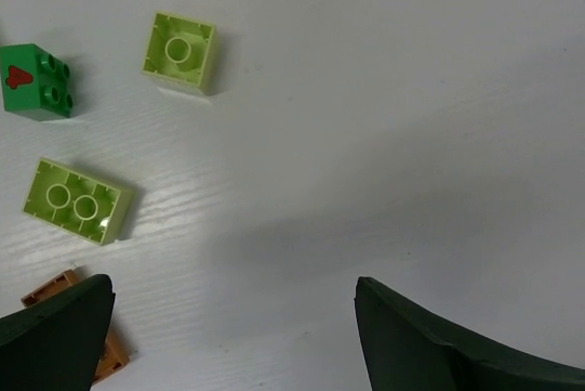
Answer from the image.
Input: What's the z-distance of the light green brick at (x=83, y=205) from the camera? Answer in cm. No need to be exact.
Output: ~23 cm
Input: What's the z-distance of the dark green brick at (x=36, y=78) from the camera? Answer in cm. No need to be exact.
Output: ~21 cm
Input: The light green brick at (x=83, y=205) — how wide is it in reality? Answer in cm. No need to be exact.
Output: ~3 cm
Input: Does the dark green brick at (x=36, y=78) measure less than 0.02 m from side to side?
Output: No
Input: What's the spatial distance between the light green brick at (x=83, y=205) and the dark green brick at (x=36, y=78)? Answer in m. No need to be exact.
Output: ~0.07 m
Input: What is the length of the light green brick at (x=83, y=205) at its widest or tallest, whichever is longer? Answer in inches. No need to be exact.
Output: ~2 in
